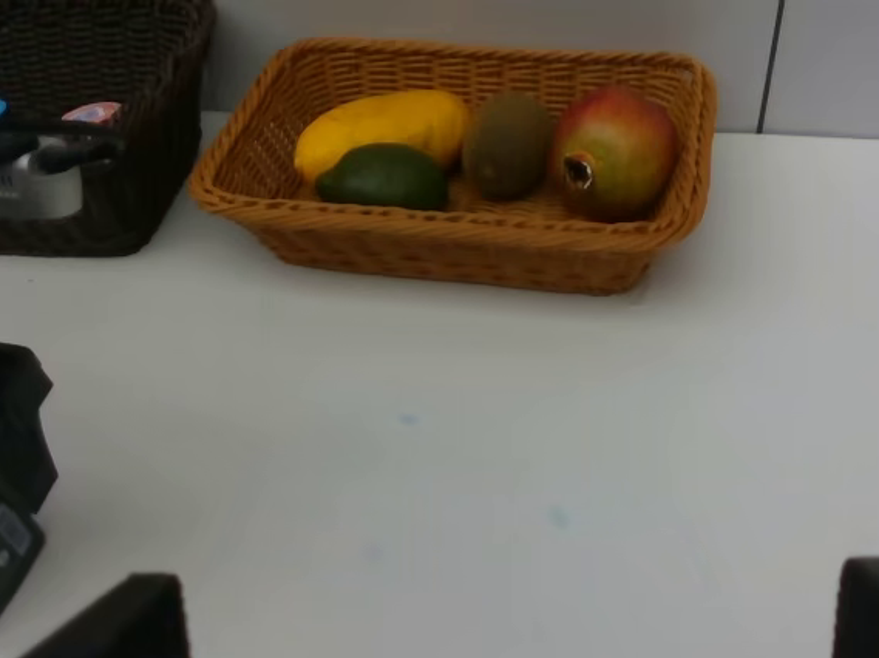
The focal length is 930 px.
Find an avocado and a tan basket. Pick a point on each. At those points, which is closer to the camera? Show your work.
Avocado: at (374, 173), depth ≈ 56.6 cm
Tan basket: at (518, 243), depth ≈ 50.6 cm
Depths: 50.6 < 56.6
Closer to the camera: tan basket
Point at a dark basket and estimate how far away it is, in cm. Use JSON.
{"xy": [61, 54], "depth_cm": 69.1}
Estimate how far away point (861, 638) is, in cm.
11.3
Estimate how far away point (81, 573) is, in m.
0.450
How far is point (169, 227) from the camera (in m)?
0.640
